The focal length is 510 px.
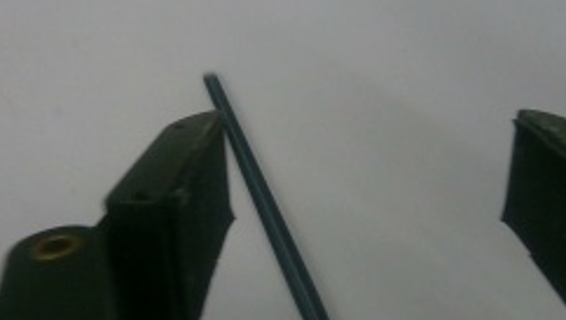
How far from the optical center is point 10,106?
204 mm

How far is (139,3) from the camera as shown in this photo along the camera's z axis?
21.1 cm

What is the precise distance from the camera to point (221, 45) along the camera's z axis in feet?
0.661

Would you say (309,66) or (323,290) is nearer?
(323,290)

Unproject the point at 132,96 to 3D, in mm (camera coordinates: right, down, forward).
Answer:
(-56, -24, 200)

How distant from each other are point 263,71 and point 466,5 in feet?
0.276

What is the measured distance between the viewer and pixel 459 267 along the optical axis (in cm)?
16.7

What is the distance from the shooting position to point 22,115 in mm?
202

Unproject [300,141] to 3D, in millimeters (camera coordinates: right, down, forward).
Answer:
(7, -7, 187)

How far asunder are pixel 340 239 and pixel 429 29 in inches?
3.50

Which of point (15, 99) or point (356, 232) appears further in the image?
point (15, 99)

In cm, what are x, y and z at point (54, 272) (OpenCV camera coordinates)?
(-2.9, 1.5, 6.9)

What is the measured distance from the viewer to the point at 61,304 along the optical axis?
0.208ft

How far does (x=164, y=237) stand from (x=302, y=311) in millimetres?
104

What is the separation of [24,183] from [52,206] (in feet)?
0.048

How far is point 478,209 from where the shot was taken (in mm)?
171

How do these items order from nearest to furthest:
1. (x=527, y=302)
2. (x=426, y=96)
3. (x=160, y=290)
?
(x=160, y=290), (x=527, y=302), (x=426, y=96)

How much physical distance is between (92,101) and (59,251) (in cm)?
13.8

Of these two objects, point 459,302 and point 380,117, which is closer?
point 459,302

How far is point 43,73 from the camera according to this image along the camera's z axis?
0.677 feet

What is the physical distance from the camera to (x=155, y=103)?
198mm

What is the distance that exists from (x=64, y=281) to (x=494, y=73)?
0.167m

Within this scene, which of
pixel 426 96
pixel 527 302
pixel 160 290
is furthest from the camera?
pixel 426 96
